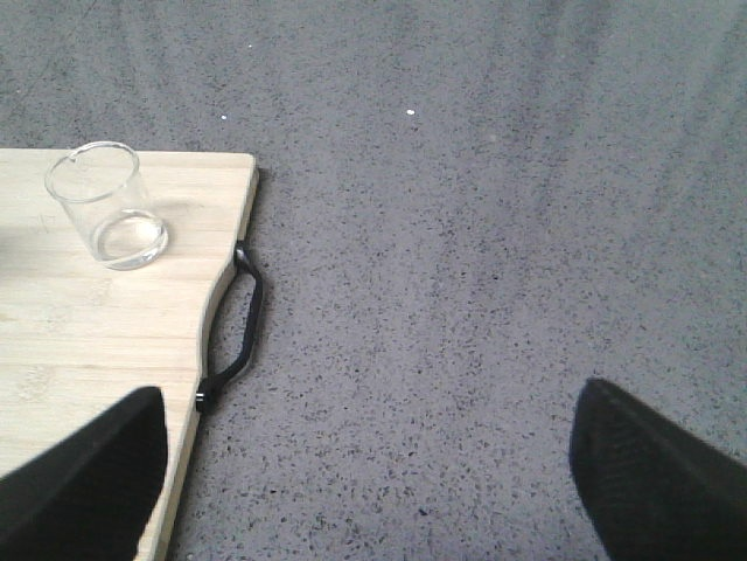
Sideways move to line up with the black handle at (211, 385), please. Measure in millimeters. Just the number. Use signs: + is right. -85
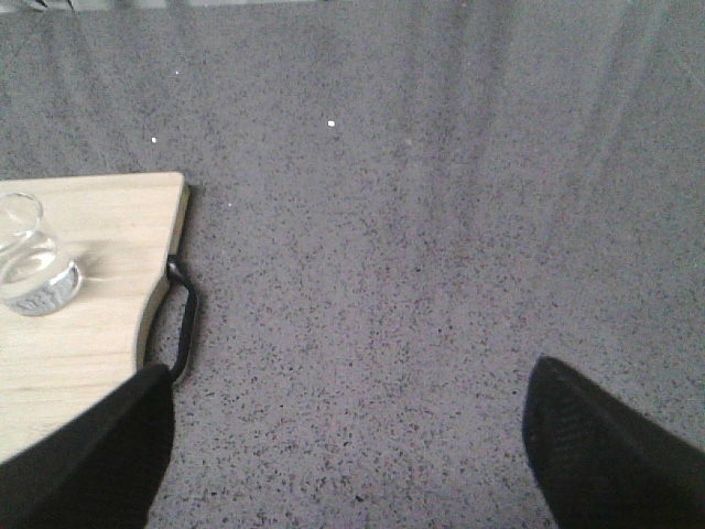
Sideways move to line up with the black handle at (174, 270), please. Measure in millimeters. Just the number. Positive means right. -116
